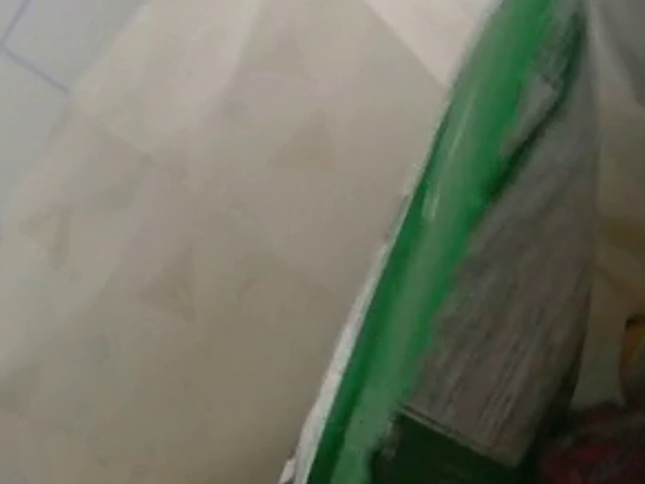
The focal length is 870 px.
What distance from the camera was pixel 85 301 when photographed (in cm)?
18.6

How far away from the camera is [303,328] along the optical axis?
0.728 ft

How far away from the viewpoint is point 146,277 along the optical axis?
19.4 cm

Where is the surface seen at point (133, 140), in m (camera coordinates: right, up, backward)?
(-0.041, 0.022, -0.186)

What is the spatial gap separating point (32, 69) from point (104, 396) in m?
0.327

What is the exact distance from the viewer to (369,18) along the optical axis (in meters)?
0.182

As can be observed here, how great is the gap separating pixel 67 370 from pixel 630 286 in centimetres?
12.7

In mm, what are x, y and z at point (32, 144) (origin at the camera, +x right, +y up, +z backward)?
(-163, 55, -478)

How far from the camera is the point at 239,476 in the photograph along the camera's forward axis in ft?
0.717

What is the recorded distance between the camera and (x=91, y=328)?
18.8 centimetres

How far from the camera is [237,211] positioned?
0.664 ft

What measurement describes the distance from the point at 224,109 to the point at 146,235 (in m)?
0.033

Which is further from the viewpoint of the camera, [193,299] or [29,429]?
[193,299]

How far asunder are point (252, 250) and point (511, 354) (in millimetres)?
79

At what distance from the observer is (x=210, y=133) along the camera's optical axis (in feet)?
0.631

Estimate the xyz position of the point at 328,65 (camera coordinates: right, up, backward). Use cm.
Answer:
(0.1, 3.8, -18.8)

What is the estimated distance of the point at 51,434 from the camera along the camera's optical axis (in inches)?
7.06

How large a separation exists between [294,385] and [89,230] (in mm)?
71

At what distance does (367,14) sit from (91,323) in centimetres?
8.9
